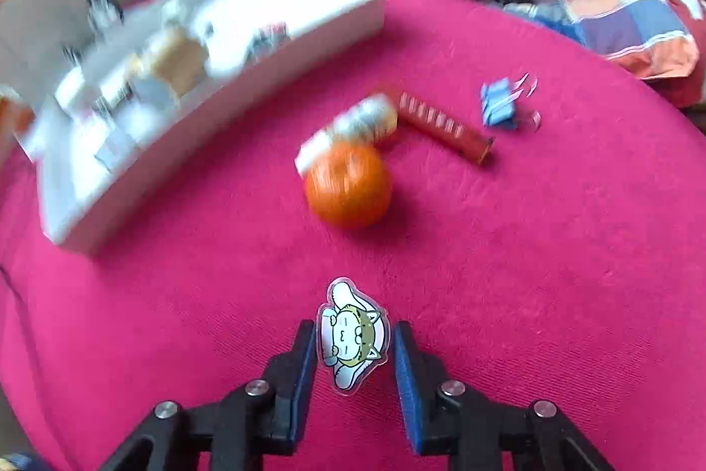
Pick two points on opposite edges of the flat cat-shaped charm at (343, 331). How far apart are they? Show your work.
Actual size: about 3.4 cm
Opposite edges: (320, 307), (377, 367)
Size in pixels = sqrt((377 - 320)^2 + (367 - 307)^2) = 83 px
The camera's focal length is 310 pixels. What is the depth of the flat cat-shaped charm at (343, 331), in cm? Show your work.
Depth = focal length * actual size / size in pixels = 310 * 3.4 / 83 = 12.7 cm
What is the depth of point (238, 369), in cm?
13.4
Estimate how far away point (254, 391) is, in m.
0.072
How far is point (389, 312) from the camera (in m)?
0.136
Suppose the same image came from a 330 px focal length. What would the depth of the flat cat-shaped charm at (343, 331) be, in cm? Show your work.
Depth = focal length * actual size / size in pixels = 330 * 3.4 / 83 = 13.5 cm
